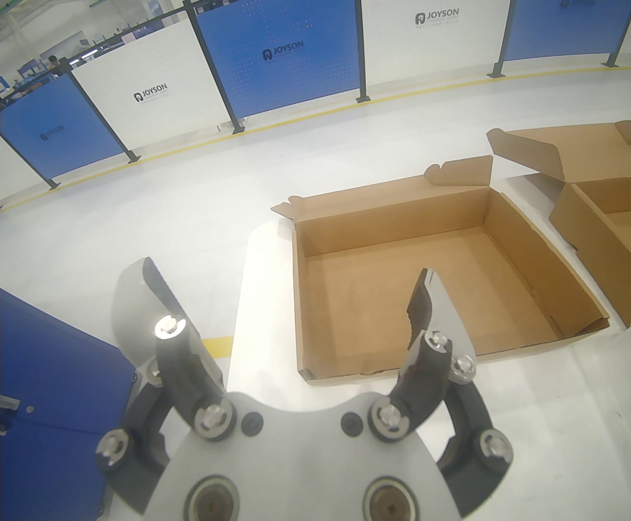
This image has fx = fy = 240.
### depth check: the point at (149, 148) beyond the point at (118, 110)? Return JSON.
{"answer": true}

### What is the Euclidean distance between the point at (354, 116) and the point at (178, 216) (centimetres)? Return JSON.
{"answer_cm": 200}

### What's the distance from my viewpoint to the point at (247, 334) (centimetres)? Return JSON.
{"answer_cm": 35}

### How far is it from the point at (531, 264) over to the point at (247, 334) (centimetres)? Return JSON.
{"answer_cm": 40}

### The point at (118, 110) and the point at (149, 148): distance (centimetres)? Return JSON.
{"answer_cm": 53}

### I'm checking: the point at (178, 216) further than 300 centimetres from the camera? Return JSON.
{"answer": false}

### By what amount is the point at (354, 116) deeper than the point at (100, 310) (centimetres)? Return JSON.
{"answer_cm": 102}

